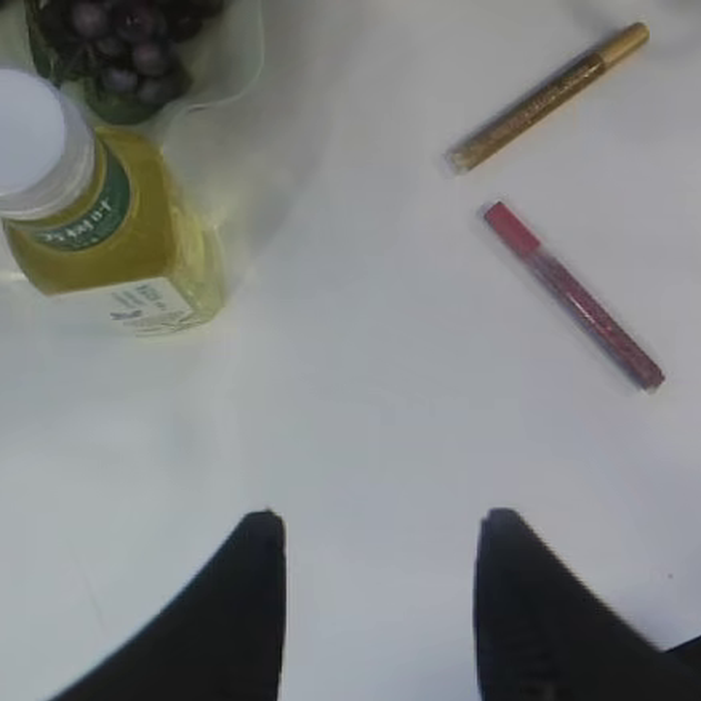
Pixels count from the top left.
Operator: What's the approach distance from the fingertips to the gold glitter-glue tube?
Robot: 364 mm
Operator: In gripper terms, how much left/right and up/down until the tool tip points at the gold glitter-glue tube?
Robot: right 130 mm, up 73 mm
